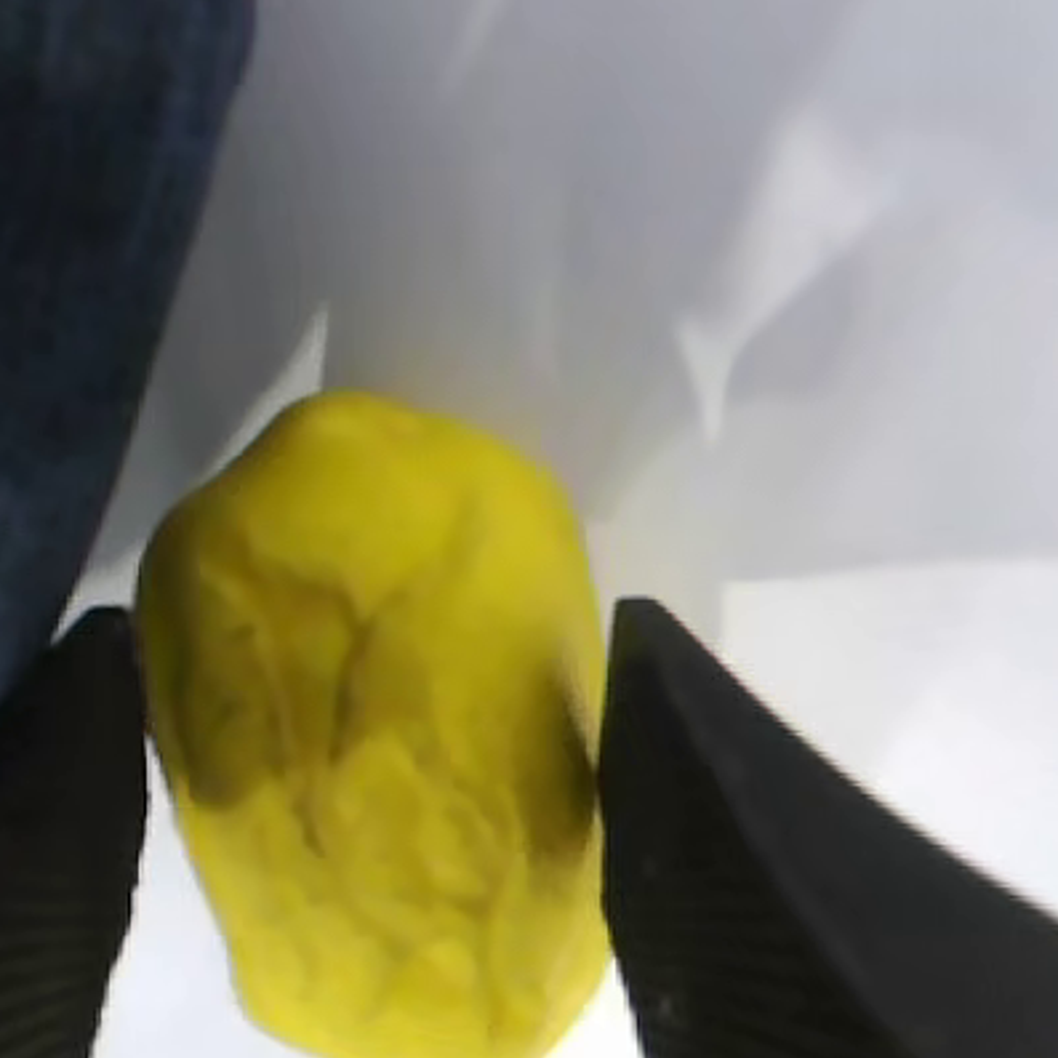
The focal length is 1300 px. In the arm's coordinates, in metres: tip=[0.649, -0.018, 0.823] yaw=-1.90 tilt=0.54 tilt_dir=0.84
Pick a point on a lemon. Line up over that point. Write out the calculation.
Lemon: pixel (371, 736)
Going straight down, the gripper lands at: (363, 693)
Gap right in the picture: about 0.003 m
Gap up in the picture: about -0.001 m
Picture right, in the arm's axes = (cos(yaw), sin(yaw)) = (cos(-1.90), sin(-1.90)) = (-0.323, -0.946)
Picture up, in the arm's axes = (-sin(yaw), cos(yaw)) = (0.946, -0.323)
Move = gap right * picture right + gap up * picture up = 0.003 * (-0.323, -0.946) + (-0.001) * (0.946, -0.323) = (-0.002, -0.003) m
Target = tip + move = (0.649, -0.018) + (-0.002, -0.003) = (0.647, -0.021) m
Length of the move = sqrt((-0.002)^2 + (-0.003)^2) = 0.004 m
Lined up to begin with (within 0.02 m)? 0.004 < 0.02, so yes
